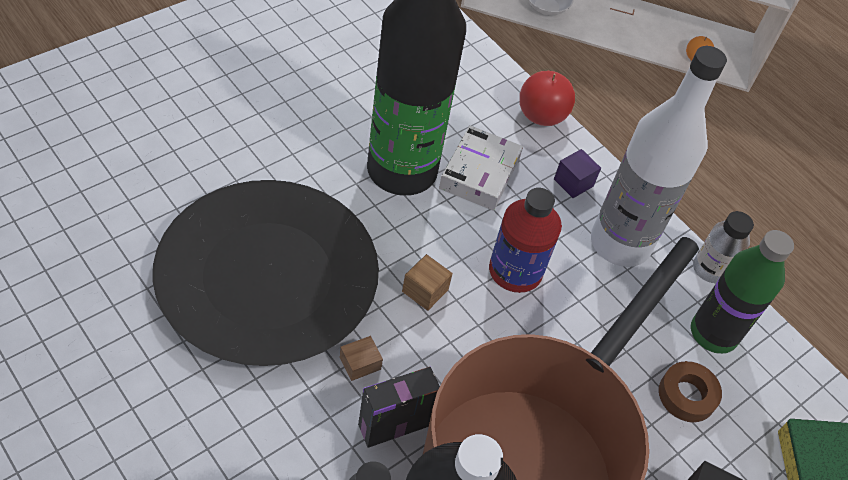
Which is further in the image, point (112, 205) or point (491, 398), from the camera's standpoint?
point (112, 205)

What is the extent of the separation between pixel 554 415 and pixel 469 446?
0.381 m

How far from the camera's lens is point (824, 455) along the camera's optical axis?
98.1 centimetres

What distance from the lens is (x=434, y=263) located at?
3.462ft

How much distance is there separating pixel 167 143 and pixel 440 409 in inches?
19.04

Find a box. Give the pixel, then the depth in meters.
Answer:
[397, 406], 0.905 meters

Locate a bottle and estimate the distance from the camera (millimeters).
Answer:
[525,242], 1016 millimeters

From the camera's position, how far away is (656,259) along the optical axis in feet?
3.747

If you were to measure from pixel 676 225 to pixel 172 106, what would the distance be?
0.640 m

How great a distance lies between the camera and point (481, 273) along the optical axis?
3.611 feet

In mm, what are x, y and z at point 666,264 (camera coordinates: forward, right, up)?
(966, 244, -25)

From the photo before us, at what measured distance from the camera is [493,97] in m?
1.268

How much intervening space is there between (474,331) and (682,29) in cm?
152.4

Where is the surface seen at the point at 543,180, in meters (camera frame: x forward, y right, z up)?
(1.194, 0.149, 0.074)

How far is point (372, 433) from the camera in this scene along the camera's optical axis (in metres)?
0.934

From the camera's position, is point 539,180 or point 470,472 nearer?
point 470,472

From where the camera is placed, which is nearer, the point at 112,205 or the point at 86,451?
the point at 86,451

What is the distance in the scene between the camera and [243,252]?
1075mm

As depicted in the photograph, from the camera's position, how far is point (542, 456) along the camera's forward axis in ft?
3.193
